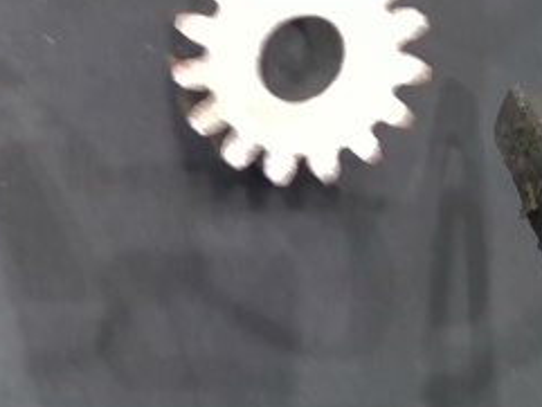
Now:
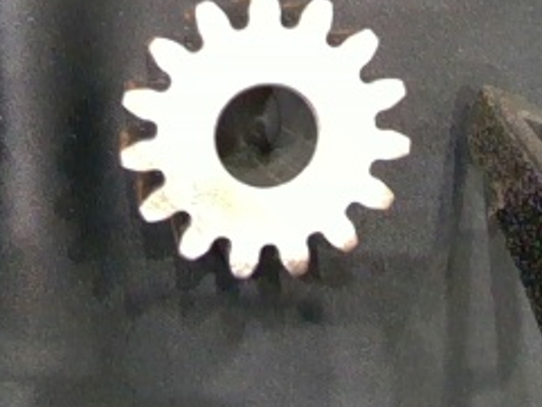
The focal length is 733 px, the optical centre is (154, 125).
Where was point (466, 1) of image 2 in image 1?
out of view
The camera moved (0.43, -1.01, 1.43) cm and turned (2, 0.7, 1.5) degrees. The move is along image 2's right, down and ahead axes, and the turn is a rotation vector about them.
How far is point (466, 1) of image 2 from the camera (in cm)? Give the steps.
In image 1: out of view, so can't triangulate
Depth by eye ≈ 12.3 cm
